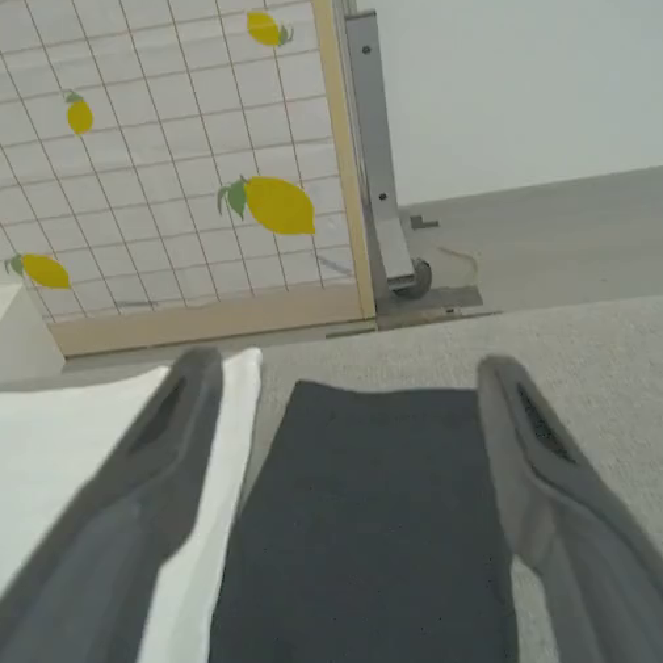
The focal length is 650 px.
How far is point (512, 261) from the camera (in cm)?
99.5
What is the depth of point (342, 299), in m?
0.91
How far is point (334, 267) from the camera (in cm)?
87.5
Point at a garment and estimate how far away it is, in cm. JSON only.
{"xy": [363, 638], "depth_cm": 20.8}
